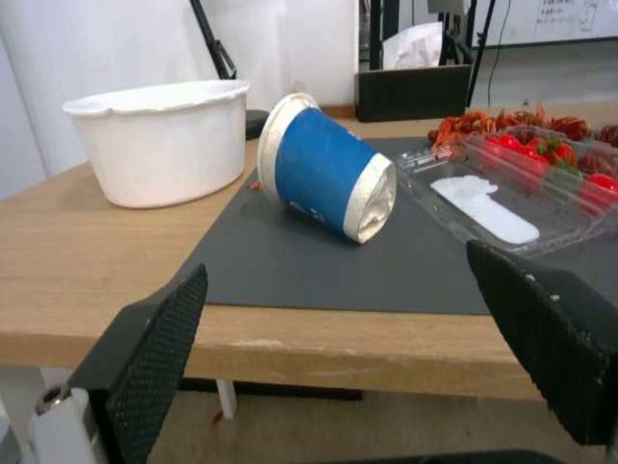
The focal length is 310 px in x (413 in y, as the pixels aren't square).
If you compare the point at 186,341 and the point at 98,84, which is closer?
the point at 186,341

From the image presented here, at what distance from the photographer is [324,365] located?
0.186m

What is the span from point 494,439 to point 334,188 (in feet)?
3.274

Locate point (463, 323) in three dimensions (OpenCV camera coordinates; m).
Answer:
(0.097, 0.040, 0.192)

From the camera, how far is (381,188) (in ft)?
0.880

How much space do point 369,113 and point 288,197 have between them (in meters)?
0.420

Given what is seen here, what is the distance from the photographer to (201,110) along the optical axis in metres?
0.344

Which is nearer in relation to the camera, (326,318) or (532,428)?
(326,318)

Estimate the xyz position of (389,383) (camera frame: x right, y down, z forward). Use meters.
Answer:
(0.049, 0.065, 0.183)

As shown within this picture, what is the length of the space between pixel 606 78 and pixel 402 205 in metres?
3.058

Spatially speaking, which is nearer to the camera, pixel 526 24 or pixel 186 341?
pixel 186 341

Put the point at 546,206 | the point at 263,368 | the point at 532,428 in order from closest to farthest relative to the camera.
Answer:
the point at 263,368
the point at 546,206
the point at 532,428

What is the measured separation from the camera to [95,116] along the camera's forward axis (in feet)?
1.052

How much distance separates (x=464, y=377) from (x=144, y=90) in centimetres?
51.9

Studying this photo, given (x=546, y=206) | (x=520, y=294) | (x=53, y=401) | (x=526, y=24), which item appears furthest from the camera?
(x=526, y=24)

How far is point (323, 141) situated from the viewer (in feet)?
0.903

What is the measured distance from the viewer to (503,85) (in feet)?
7.872

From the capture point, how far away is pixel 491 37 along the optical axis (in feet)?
7.007

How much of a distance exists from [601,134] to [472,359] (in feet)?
1.385

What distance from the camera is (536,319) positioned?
0.083 metres

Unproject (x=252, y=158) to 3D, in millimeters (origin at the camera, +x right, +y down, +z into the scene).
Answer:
(-88, -94, 508)

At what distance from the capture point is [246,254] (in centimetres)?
27.4

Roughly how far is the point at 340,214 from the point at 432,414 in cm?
95.5
